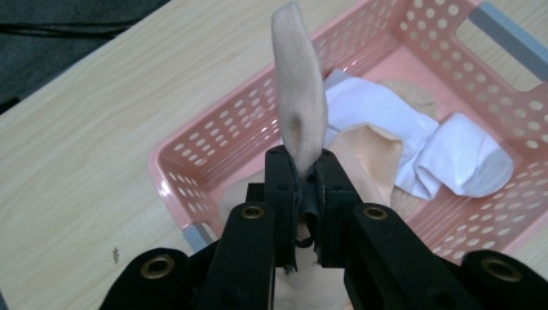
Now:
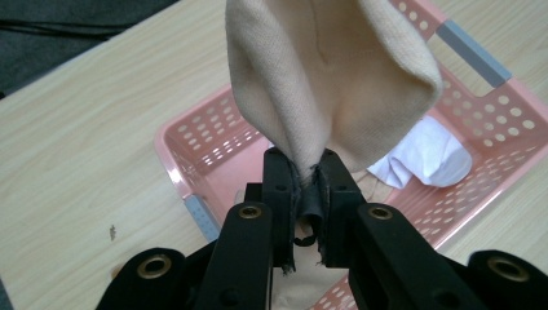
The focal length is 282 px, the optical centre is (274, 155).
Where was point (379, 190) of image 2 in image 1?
[404, 203]
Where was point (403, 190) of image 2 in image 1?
[432, 201]
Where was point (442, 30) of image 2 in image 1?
[477, 14]
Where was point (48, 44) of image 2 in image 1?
[57, 46]
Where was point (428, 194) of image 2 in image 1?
[460, 204]
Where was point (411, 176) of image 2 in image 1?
[441, 185]
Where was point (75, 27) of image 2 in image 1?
[82, 27]
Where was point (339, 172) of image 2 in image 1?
on the gripper
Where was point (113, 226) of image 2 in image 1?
[116, 248]
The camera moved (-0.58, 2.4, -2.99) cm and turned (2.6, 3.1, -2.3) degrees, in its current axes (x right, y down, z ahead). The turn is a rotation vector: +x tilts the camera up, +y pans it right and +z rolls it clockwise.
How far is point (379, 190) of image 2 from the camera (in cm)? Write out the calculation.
Match in image 1: (404, 203)
Lens distortion: small
Without the rotation = (404, 203) rotated by (-2.6, -3.1, 2.3) degrees = (385, 220)
Parallax in y = 220 − 190 = 30 px
Pixels from centre = 220 − 155 = 65 px
Depth = (focal length × move down − pixels from centre × move ahead) ÷ parallax = (282 × 2.4 − 65 × (-2.99)) ÷ 30 = (676.8 − (-194.35)) ÷ 30 = 871.15 ÷ 30 = 29.0 cm
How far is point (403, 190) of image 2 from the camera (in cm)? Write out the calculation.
Match in image 1: (432, 201)
Lens distortion: small
Without the rotation = (432, 201) rotated by (-2.6, -3.1, 2.3) degrees = (412, 219)
Parallax in y = 219 − 190 = 29 px
Pixels from centre = 219 − 155 = 64 px
Depth = (focal length × move down − pixels from centre × move ahead) ÷ parallax = (282 × 2.4 − 64 × (-2.99)) ÷ 29 = (676.8 − (-191.36)) ÷ 29 = 868.16 ÷ 29 = 29.9 cm
